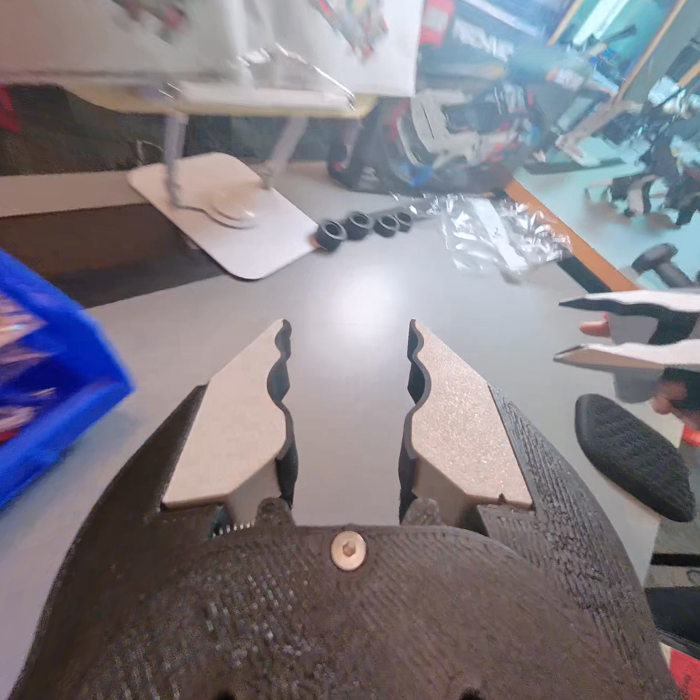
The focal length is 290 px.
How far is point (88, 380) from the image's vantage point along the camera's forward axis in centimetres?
23.4

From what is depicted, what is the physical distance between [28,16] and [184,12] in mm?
87

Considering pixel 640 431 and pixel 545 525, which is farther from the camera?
pixel 640 431

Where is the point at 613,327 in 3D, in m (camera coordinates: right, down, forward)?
(0.257, -0.022, 0.286)

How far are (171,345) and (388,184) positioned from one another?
473 mm

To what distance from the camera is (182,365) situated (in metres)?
0.282

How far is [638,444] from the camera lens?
414 mm

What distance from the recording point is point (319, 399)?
0.312m

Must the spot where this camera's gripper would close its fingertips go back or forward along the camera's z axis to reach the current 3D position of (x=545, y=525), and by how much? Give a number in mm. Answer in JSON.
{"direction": "back", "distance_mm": 95}

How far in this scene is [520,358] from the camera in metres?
0.454

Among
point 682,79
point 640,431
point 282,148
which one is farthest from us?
point 682,79

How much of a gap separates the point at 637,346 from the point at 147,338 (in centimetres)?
41.8

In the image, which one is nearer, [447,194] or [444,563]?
[444,563]

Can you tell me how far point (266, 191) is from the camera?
44.6 cm

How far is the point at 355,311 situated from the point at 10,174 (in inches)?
64.22

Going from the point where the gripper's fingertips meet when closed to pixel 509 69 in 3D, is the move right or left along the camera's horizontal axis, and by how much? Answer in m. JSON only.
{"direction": "right", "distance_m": 0.245}

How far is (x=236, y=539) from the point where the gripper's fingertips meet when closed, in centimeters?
11.4

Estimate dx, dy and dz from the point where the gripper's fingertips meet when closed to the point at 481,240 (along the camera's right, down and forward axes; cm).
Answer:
(25.6, -20.0, 42.0)

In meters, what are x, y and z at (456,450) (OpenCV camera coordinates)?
(0.026, 0.025, 0.072)

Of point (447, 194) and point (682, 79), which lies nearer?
point (447, 194)

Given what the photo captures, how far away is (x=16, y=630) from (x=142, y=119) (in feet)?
7.037

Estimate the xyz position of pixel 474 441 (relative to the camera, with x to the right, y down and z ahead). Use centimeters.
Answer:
(3.1, 2.3, 7.5)

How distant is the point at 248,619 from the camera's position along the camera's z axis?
0.140ft

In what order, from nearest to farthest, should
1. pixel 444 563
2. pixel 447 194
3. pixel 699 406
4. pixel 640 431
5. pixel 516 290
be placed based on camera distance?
pixel 444 563, pixel 699 406, pixel 640 431, pixel 516 290, pixel 447 194

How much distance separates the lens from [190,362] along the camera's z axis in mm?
286

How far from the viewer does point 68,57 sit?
0.180 meters

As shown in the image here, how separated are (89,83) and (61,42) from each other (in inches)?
0.74
